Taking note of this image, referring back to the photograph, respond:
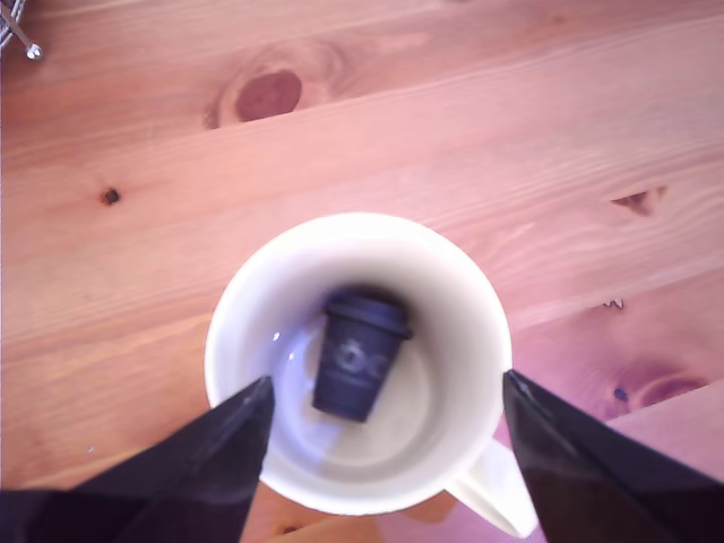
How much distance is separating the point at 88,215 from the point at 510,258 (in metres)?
0.196

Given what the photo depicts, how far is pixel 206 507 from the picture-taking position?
0.090 meters

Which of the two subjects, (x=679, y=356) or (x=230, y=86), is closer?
(x=679, y=356)

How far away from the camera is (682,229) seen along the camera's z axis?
9.70 inches

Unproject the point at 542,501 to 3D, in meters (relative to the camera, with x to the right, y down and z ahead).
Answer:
(0.035, 0.045, 0.103)

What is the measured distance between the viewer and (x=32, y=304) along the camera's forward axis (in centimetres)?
22.0

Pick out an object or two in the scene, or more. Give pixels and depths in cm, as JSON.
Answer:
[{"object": "mug", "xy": [476, 339], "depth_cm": 14.9}]

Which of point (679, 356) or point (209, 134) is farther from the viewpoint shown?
point (209, 134)

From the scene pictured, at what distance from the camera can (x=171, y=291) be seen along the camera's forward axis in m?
0.225

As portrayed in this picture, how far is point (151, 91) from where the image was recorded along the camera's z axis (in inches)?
10.32

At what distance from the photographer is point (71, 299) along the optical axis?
0.222m

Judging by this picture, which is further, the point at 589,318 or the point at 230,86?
the point at 230,86

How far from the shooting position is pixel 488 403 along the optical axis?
0.138 m

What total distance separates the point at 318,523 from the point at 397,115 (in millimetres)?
193

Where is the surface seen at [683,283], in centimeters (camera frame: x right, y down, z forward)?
(14.7, 0.3, 23.6)

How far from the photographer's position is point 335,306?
0.591 ft

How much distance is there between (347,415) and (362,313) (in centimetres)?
3.6

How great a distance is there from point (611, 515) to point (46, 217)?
0.249 meters
